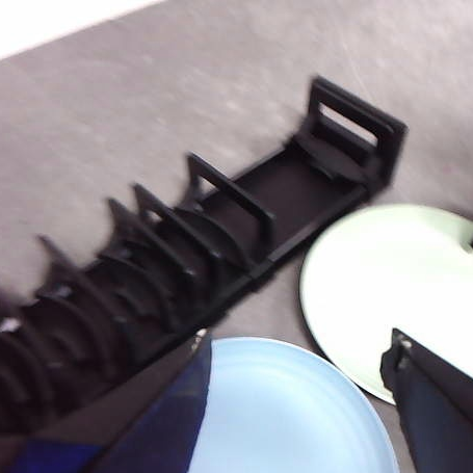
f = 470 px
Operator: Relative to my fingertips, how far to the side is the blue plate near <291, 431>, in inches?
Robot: left: 0.3
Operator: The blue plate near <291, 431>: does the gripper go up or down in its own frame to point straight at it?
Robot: down
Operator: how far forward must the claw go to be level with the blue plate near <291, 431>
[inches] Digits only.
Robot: 6.2
